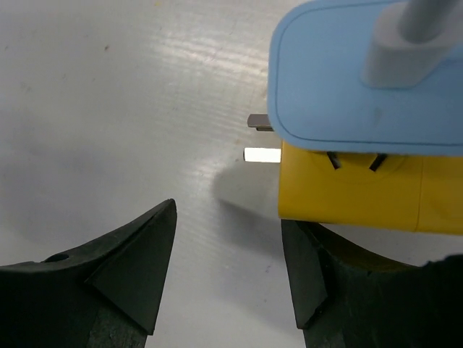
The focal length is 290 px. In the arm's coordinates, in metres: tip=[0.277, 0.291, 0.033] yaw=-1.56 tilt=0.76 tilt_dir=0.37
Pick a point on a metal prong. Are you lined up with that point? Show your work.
Metal prong: pixel (262, 155)
Spot straight below the gripper: (239, 198)
Offset right in the image ≈ 0.014 m
Offset up in the image ≈ 0.026 m
Image right, in the arm's axes = (cos(yaw), sin(yaw)) = (cos(-1.56), sin(-1.56)) = (0.011, -1.000)
Image up, in the arm's axes = (-sin(yaw), cos(yaw)) = (1.000, 0.011)
Move = offset right × image right + offset up × image up = 0.014 × (0.011, -1.000) + 0.026 × (1.000, 0.011) = (0.026, -0.014) m
New position = tip + move = (0.277, 0.291) + (0.026, -0.014) = (0.303, 0.277) m
Length of the move = √(0.026² + (-0.014)²) = 0.030 m
Lined up (within 0.02 m)? 0.030 ≥ 0.02, so no
